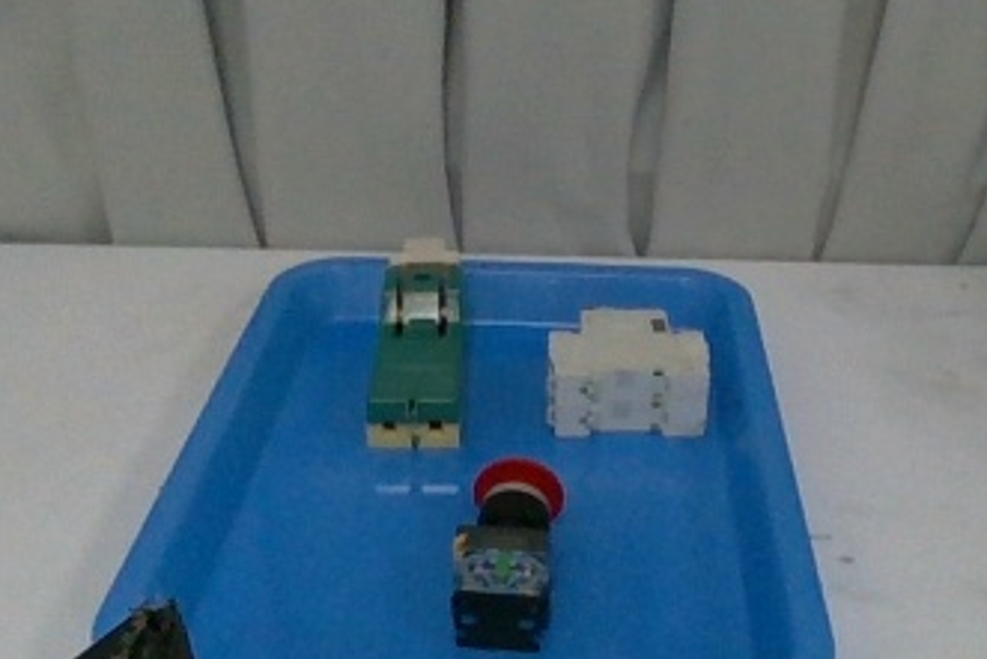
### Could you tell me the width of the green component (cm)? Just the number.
4.2

